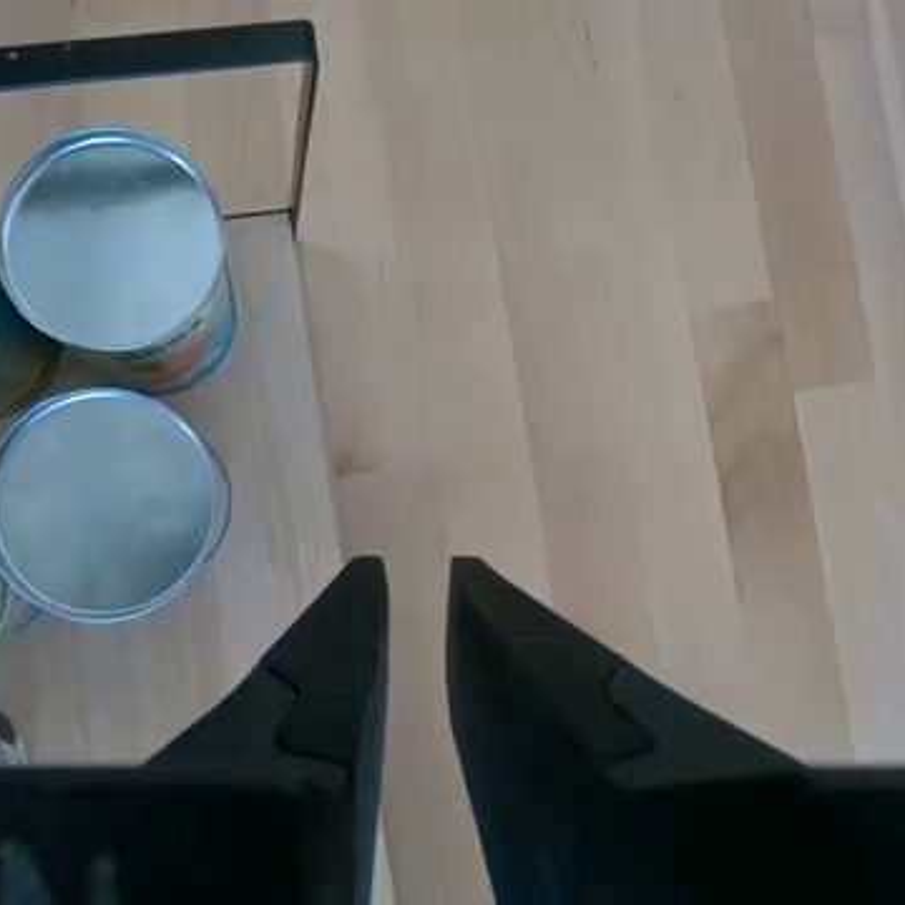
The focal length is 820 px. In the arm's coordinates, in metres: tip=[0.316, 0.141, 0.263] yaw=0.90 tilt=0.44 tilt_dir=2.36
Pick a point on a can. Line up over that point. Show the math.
Can: at (109, 227)
Spot straight below the gripper: (345, 538)
Offset right in the image ~ -0.078 m
Offset up in the image ~ 0.097 m
Image right, in the arm's axes = (cos(yaw), sin(yaw)) = (cos(0.90), sin(0.90)) = (0.622, 0.783)
Image up, in the arm's axes = (-sin(yaw), cos(yaw)) = (-0.783, 0.622)
Move = offset right * image right + offset up * image up = -0.078 * (0.622, 0.783) + 0.097 * (-0.783, 0.622) = (-0.124, -0.001) m
New position = tip + move = (0.316, 0.141) + (-0.124, -0.001) = (0.192, 0.140) m
Distance to move = sqrt((-0.124)**2 + (-0.001)**2) = 0.124 m
Lined up before moving (within 0.02 m)? 0.124 >= 0.02, so no
